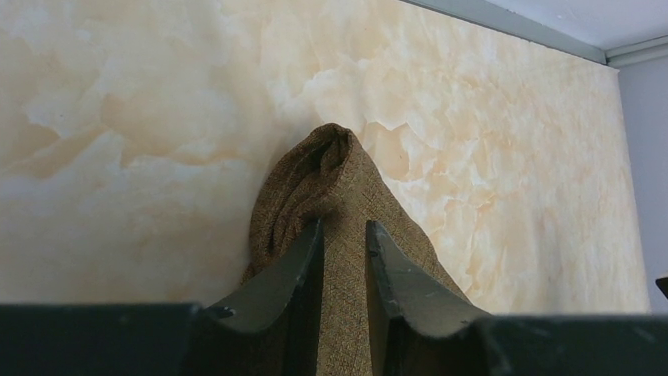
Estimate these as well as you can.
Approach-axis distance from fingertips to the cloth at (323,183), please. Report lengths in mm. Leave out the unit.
14
